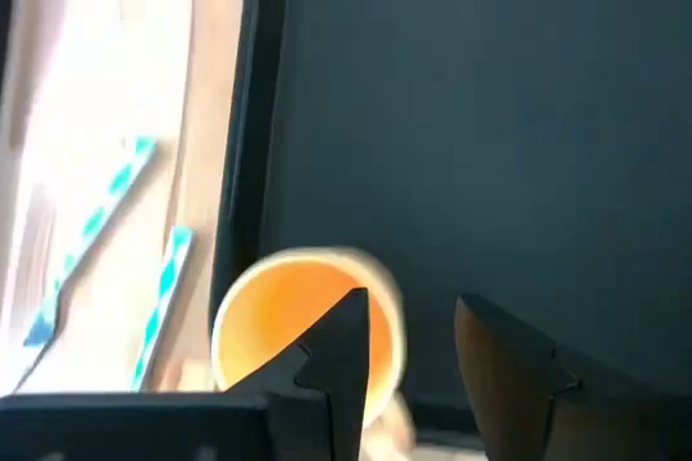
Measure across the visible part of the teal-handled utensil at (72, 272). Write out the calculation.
Actual size ≈ 19.1 cm
Edges: (19, 371), (146, 136)
Size in the image = √((146 - 19)² + (371 - 136)²) = 267 px
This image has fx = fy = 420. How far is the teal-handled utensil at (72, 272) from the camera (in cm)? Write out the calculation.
Distance from the camera = focal length · actual size / size in the image = 420 · 19.1 / 267 = 30.0 cm
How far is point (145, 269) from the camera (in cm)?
28.6
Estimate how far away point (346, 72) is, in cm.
27.8
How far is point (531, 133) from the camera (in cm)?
26.9
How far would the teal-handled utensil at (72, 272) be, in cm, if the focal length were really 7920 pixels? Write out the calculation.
Distance from the camera = focal length · actual size / size in the image = 7920 · 19.1 / 267 = 566.6 cm
